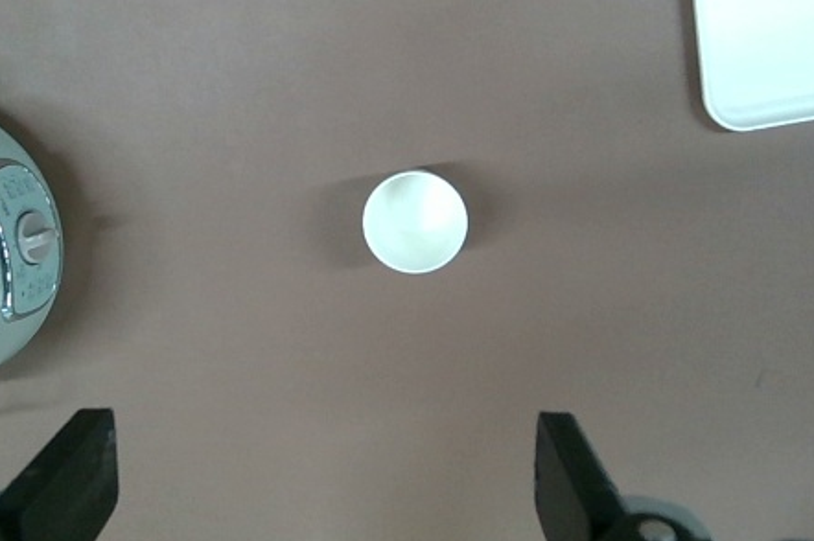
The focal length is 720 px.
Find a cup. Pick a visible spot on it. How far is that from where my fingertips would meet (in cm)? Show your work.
Where the fingertips would meet: pixel (325, 450), depth ≈ 16.4 cm
Cup: pixel (415, 214), depth ≈ 52.9 cm
Forward = object depth - fingertip depth = 52.9 - 16.4 = 36.5 cm
Right of the fingertips ≈ 4.3 cm
Down from the fingertips ≈ -3.8 cm
Straight-line distance = √(forward² + right² + down²) = √(36.5² + 4.3² + (-3.8)²) = 36.9 cm
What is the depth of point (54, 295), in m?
0.598
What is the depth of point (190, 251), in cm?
62.4
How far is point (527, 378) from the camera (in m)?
0.634
